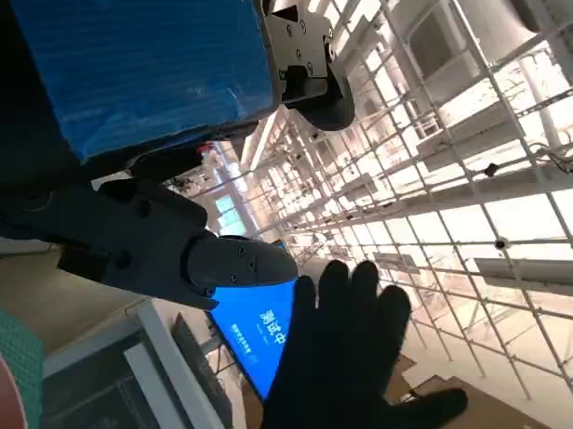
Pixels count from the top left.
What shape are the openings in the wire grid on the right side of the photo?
The openings in the wire grid are four-sided, like squares or rectangles.

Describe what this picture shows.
A tilted indoor view shows dark gripper parts and a blue-covered object at the upper left, a black hand shape at the bottom, a lit blue screen with white writing, and a pale wire grid with bright lights behind it.

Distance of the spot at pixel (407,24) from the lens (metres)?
about 3.05 metres

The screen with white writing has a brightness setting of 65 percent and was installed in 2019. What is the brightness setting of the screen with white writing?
65 percent

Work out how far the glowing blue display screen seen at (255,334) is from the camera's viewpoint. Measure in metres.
about 1.25 metres

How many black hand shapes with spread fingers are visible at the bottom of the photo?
Just one.

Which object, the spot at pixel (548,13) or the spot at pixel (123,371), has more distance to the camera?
the spot at pixel (548,13)

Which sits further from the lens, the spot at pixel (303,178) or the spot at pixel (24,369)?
the spot at pixel (303,178)

